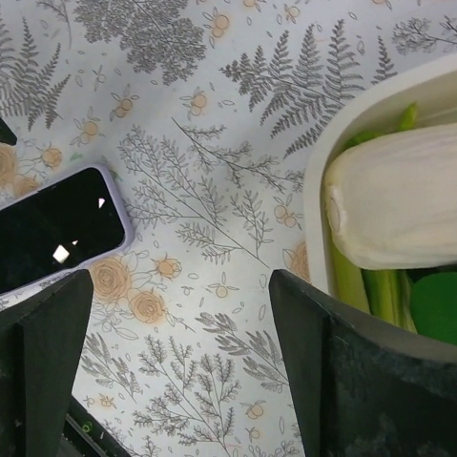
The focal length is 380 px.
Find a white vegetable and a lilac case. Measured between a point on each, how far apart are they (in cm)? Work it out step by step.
White vegetable: at (404, 192), depth ≈ 17.1 cm
Lilac case: at (69, 171), depth ≈ 32.2 cm
Gap in the image plane ≈ 20.3 cm
Depth gap = 32.2 − 17.1 = 15.1 cm
Straight-line distance = √(gap in the image plane² + depth gap²) = √(20.3² + 15.1²) = 25.3 cm
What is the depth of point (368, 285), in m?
0.246
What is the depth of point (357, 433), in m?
0.077
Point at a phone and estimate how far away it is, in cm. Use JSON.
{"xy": [71, 223], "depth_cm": 31.2}
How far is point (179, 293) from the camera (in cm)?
30.6
